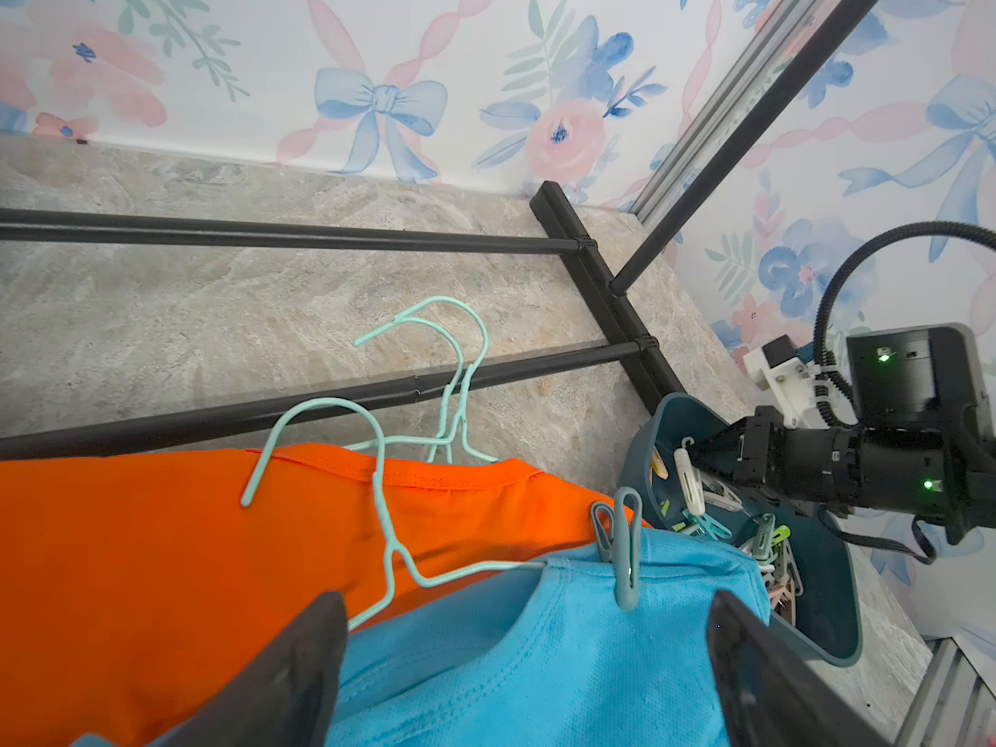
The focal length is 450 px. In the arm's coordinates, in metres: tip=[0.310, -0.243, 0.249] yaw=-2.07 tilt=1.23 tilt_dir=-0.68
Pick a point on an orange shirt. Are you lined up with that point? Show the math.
Orange shirt: pixel (93, 584)
Spot straight below the gripper: (394, 684)
Offset right in the picture ≈ -0.107 m
Offset up in the picture ≈ 0.021 m
Picture right, in the arm's axes = (cos(yaw), sin(yaw)) = (cos(-2.07), sin(-2.07)) = (-0.479, -0.878)
Picture up, in the arm's axes = (-sin(yaw), cos(yaw)) = (0.878, -0.479)
Move = offset right × picture right + offset up × picture up = -0.107 × (-0.479, -0.878) + 0.021 × (0.878, -0.479) = (0.070, 0.084) m
Goal = tip + move = (0.310, -0.243) + (0.070, 0.084) = (0.380, -0.159) m
Length of the move = √(0.070² + 0.084²) = 0.109 m
Lined up (within 0.02 m)? 0.109 ≥ 0.02, so no
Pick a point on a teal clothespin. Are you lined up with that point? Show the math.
Teal clothespin: pixel (620, 542)
Spot straight below the gripper: (394, 684)
Offset right in the picture ≈ 0.112 m
Offset up in the picture ≈ 0.066 m
Picture right, in the arm's axes = (cos(yaw), sin(yaw)) = (cos(-2.07), sin(-2.07)) = (-0.479, -0.878)
Picture up, in the arm's axes = (-sin(yaw), cos(yaw)) = (0.878, -0.479)
Move = offset right × picture right + offset up × picture up = 0.112 × (-0.479, -0.878) + 0.066 × (0.878, -0.479) = (0.004, -0.130) m
Goal = tip + move = (0.310, -0.243) + (0.004, -0.130) = (0.314, -0.373) m
Length of the move = √(0.004² + (-0.130)²) = 0.130 m
Lined up (within 0.02 m)? 0.130 ≥ 0.02, so no
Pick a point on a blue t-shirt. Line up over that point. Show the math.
Blue t-shirt: pixel (522, 661)
Spot straight below the gripper: (394, 684)
Offset right in the picture ≈ 0.048 m
Offset up in the picture ≈ 0.008 m
Picture right, in the arm's axes = (cos(yaw), sin(yaw)) = (cos(-2.07), sin(-2.07)) = (-0.479, -0.878)
Picture up, in the arm's axes = (-sin(yaw), cos(yaw)) = (0.878, -0.479)
Move = offset right × picture right + offset up × picture up = 0.048 × (-0.479, -0.878) + 0.008 × (0.878, -0.479) = (-0.016, -0.046) m
Goal = tip + move = (0.310, -0.243) + (-0.016, -0.046) = (0.294, -0.289) m
Length of the move = √((-0.016)² + (-0.046)²) = 0.049 m
Lined up before moving (within 0.02 m)? 0.049 ≥ 0.02, so no
